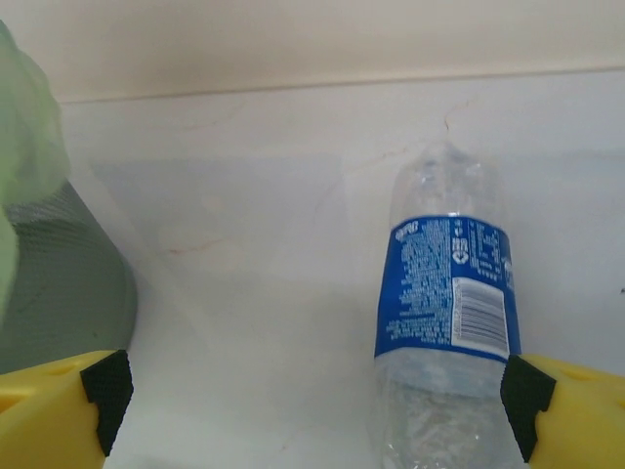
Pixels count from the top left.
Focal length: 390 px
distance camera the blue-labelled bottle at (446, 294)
17.3 cm
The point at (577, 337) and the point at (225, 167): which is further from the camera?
the point at (225, 167)
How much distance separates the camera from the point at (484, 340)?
15.7 cm
